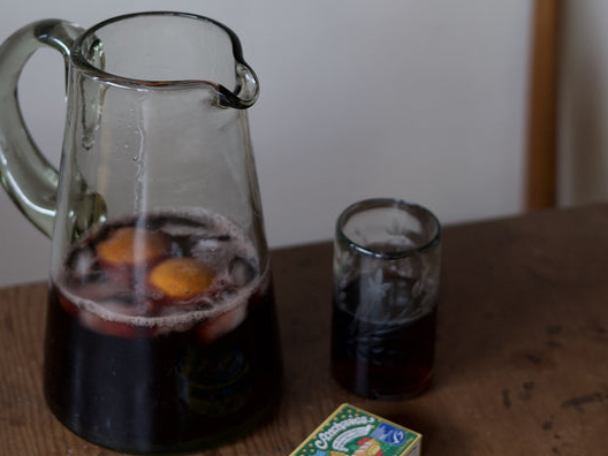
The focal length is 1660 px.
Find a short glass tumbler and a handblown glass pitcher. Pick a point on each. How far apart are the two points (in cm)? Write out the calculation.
Short glass tumbler: at (385, 297), depth ≈ 97.9 cm
Handblown glass pitcher: at (145, 229), depth ≈ 91.6 cm
Gap in the image plane ≈ 14.2 cm
Depth gap = 97.9 − 91.6 = 6.3 cm
Total distance = √(gap in the image plane² + depth gap²) = √(14.2² + 6.3²) = 15.5 cm
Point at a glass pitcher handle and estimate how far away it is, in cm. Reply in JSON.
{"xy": [12, 122], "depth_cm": 95.6}
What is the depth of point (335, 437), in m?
0.937
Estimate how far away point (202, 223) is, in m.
0.936
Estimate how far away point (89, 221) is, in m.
0.929
